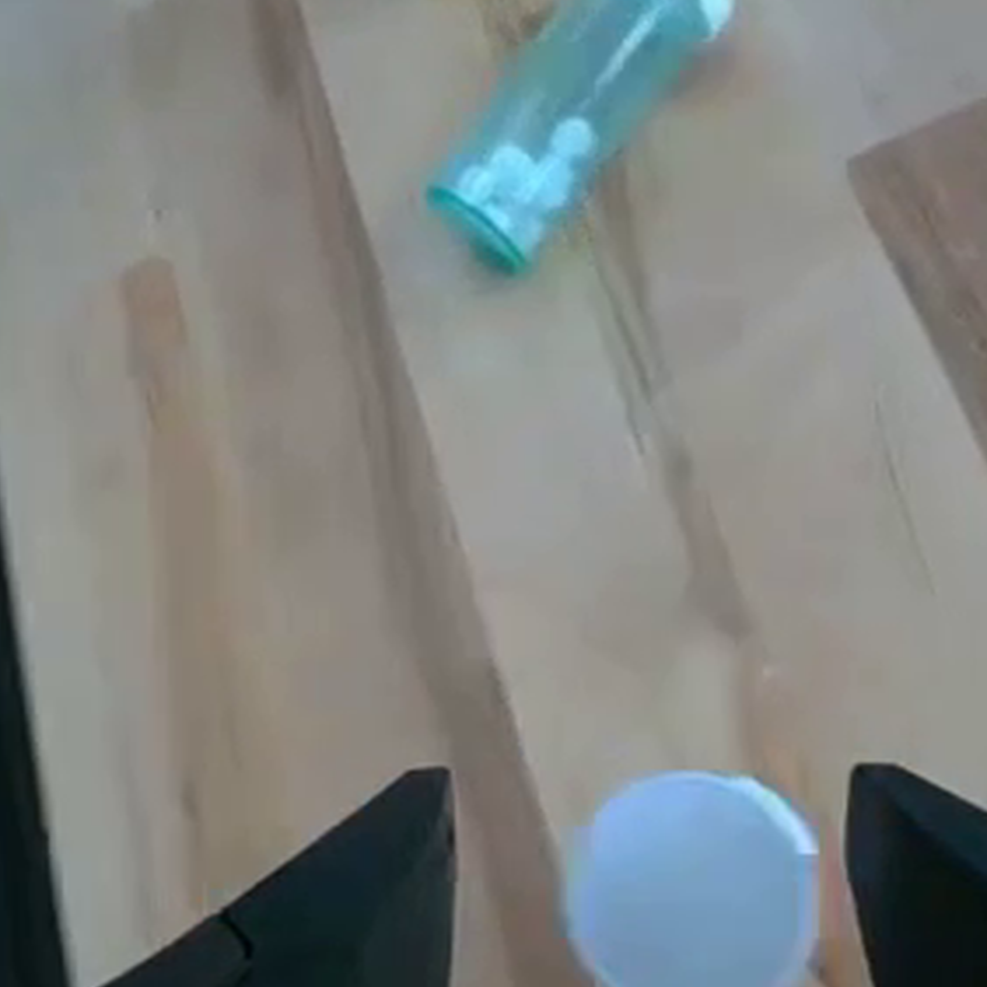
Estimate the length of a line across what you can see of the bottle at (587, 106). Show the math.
Actual size: about 2.6 cm
Opposite edges: (519, 50), (627, 139)
Size in pixels = sqrt((627 - 519)^2 + (139 - 50)^2) = 140 px
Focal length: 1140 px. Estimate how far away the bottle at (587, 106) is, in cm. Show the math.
Depth = focal length * actual size / size in pixels = 1140 * 2.6 / 140 = 21.2 cm
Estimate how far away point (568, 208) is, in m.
0.211
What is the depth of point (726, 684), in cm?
18.3
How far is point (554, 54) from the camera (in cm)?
20.7
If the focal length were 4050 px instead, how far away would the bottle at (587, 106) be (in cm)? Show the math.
Depth = focal length * actual size / size in pixels = 4050 * 2.6 / 140 = 75.2 cm
